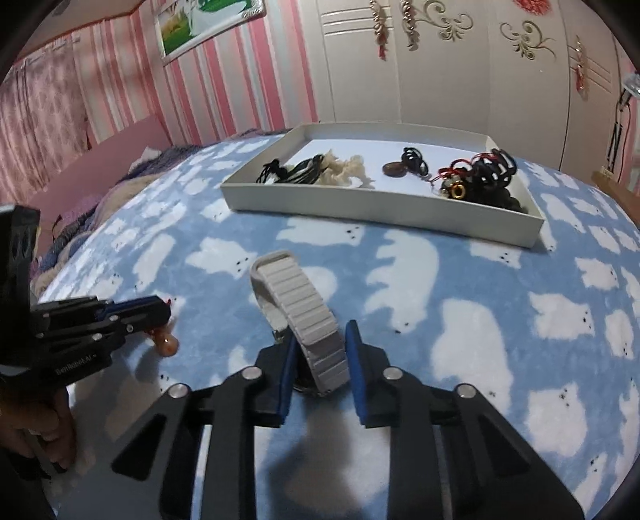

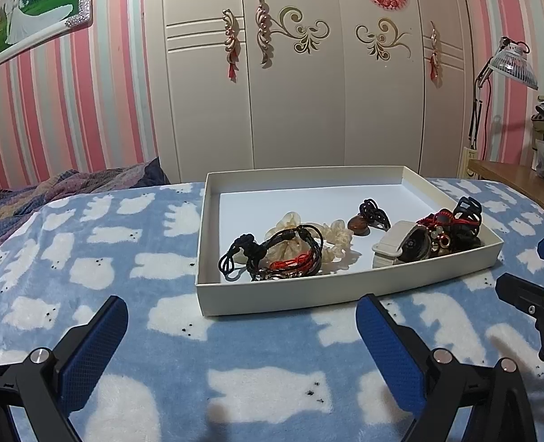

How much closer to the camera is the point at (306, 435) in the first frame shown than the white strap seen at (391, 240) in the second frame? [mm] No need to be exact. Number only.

125

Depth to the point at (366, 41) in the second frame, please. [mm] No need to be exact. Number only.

944

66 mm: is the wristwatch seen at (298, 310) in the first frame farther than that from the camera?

Yes

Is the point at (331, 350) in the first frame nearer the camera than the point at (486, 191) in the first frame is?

Yes

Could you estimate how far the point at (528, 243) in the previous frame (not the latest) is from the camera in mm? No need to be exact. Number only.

162

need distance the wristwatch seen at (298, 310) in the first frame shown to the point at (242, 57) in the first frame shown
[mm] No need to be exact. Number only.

2198

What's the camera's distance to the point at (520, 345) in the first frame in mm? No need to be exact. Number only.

111

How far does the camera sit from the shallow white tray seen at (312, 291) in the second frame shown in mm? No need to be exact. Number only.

204

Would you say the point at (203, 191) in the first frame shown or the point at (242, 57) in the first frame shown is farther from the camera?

point at (242, 57) in the first frame shown

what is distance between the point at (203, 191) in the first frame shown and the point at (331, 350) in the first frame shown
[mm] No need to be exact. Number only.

320

